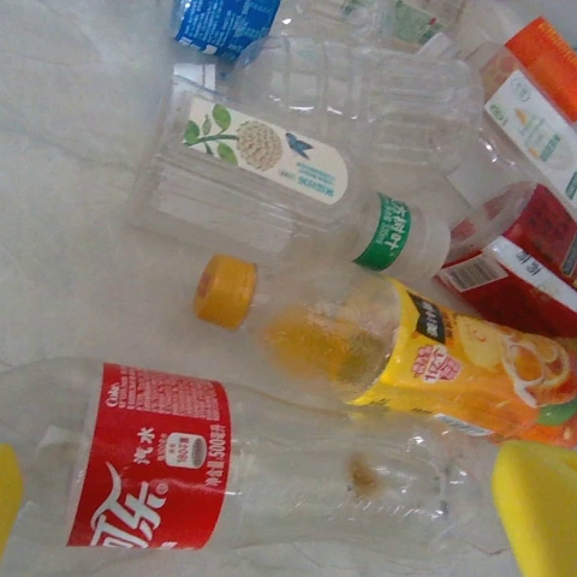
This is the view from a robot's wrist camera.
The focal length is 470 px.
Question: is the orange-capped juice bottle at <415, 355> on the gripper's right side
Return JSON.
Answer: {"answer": true}

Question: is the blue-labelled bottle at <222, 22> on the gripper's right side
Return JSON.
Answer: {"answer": false}

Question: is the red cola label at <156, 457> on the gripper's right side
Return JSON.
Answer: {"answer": false}

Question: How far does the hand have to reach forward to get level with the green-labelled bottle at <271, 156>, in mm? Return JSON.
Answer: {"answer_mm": 140}

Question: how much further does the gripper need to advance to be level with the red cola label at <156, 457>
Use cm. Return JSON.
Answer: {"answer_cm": 4.1}

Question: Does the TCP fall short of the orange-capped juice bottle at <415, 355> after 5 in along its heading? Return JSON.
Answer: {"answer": false}

